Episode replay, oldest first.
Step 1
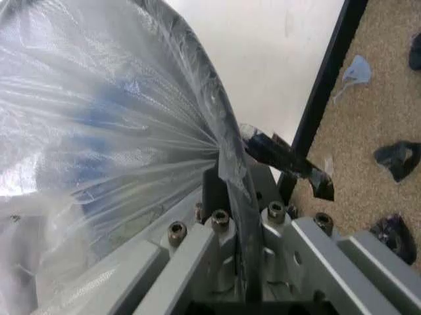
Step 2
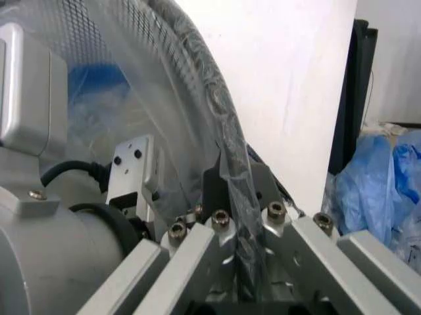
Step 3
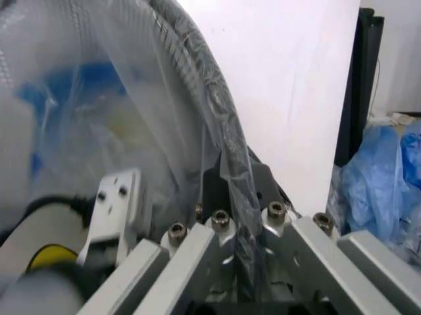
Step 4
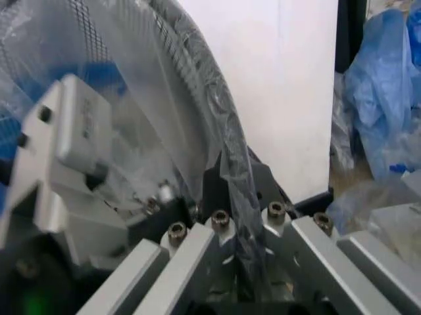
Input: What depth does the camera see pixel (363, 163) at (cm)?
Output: 64.4cm.
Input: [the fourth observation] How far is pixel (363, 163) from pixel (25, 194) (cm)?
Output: 78.6cm.
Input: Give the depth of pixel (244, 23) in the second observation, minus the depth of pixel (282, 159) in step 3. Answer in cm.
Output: -7.5cm.
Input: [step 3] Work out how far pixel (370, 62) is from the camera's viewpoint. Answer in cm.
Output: 77.2cm.
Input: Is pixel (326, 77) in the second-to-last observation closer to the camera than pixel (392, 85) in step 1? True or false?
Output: False.
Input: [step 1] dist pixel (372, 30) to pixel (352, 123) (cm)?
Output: 13.7cm.
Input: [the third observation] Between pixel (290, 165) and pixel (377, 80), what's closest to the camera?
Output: Pixel (290, 165).
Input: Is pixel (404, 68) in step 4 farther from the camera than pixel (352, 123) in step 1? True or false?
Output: True.
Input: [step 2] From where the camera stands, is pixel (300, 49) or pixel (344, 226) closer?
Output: Pixel (300, 49).
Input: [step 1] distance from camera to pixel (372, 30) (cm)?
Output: 39.9cm.
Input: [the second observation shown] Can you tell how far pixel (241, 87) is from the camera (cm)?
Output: 40.6cm.
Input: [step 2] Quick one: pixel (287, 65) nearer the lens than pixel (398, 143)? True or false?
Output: True.
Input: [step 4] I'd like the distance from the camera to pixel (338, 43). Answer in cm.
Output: 68.5cm.
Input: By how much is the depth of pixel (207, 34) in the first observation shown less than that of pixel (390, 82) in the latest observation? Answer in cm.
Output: 21.9cm.
